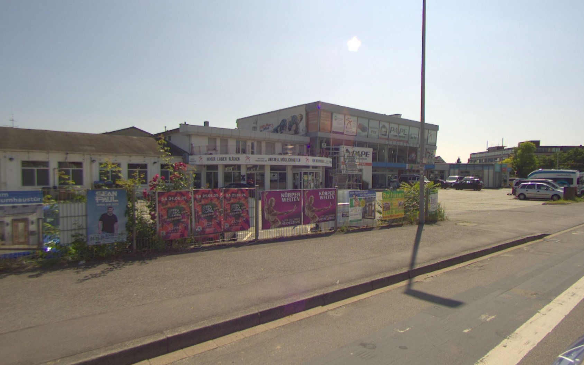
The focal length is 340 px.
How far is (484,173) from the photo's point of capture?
60.0 meters

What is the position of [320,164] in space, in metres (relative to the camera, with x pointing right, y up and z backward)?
(2.84, 1.68, -34.20)

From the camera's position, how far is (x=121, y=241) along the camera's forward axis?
5.72 m

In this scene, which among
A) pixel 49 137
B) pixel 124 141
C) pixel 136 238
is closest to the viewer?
pixel 136 238

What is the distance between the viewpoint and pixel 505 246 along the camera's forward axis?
8477 millimetres

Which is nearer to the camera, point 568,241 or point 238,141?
point 568,241

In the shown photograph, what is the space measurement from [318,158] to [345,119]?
14.0m

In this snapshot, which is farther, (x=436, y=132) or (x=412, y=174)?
(x=436, y=132)

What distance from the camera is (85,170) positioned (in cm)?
2854

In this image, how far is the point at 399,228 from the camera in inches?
387

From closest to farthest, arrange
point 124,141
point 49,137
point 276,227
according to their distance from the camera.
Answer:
point 276,227 < point 49,137 < point 124,141

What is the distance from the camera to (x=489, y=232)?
9.98m

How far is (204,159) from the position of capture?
3163cm

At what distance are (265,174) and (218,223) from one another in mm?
25080

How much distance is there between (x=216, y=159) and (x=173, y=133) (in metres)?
9.89

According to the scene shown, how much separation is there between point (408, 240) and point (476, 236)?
2361 mm

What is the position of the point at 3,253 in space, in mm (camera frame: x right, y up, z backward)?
(-3977, -939, -4747)

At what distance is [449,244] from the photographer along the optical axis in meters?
7.92

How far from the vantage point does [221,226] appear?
6.88 metres

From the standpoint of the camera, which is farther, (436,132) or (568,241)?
(436,132)

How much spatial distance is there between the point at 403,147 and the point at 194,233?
187 feet

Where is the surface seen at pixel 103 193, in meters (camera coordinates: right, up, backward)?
(-3.05, -0.17, -5.58)

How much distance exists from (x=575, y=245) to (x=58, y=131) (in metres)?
40.2
